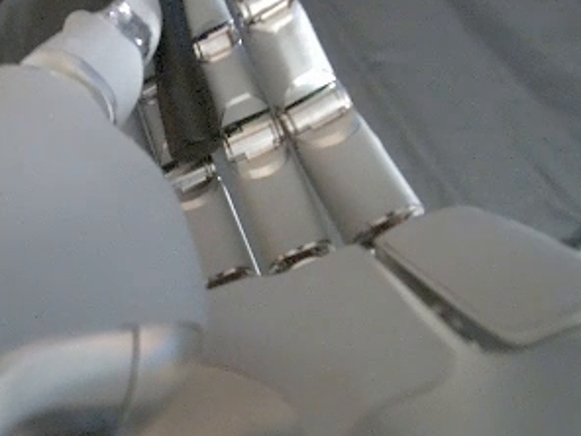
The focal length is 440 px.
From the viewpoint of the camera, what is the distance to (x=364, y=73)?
0.605 m

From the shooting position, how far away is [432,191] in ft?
2.191

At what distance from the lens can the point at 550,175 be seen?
69.5cm

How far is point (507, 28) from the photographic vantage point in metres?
0.626

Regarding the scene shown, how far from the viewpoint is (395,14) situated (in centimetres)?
59.1

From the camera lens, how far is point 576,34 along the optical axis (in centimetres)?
64.7

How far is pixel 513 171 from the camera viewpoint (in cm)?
68.3

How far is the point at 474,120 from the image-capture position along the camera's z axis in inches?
25.65

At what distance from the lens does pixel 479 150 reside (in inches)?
26.19
